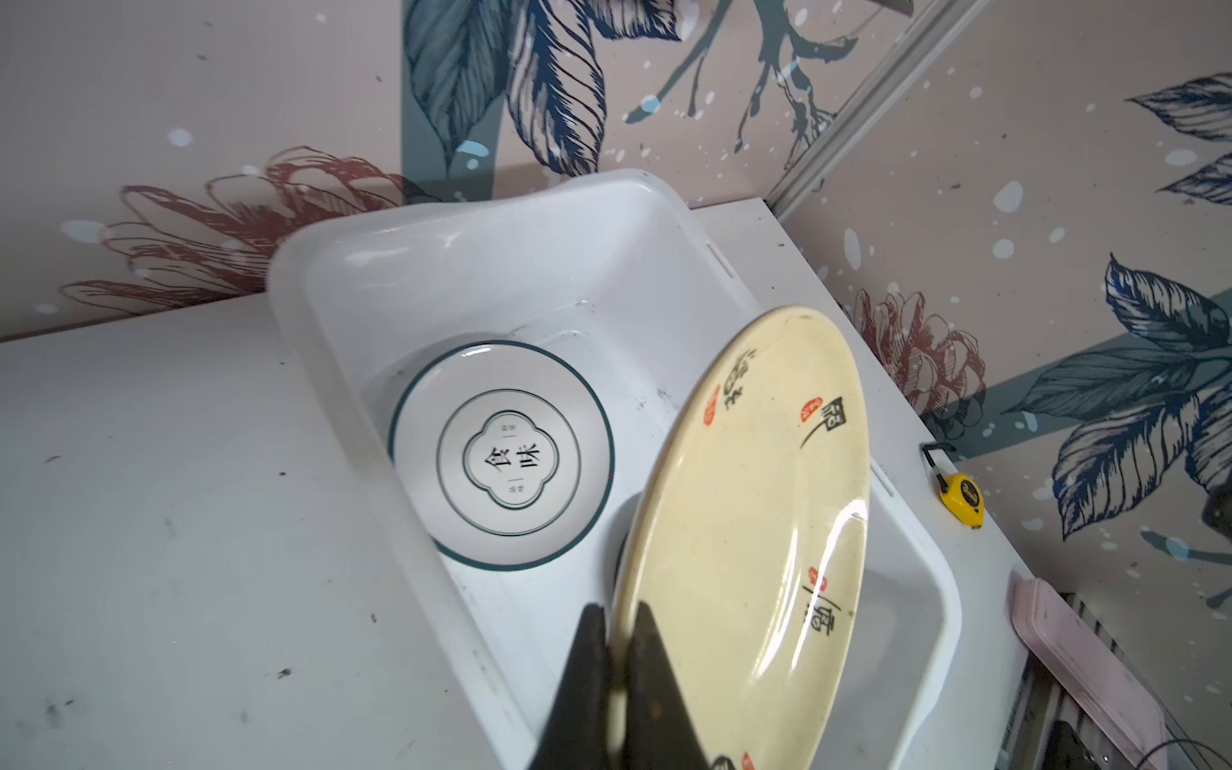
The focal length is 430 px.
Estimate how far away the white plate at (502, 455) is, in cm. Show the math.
Real size ≈ 18.0 cm
Edge pixels: (454, 349), (557, 555)
Size in pixels = √((557 − 454)² + (555 − 349)²) = 230 px
Distance from the camera = focal length × real size / size in pixels = 430 × 18.0 / 230 = 33.7 cm
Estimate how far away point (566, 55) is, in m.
0.356
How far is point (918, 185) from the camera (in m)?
0.635
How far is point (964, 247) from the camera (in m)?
0.613
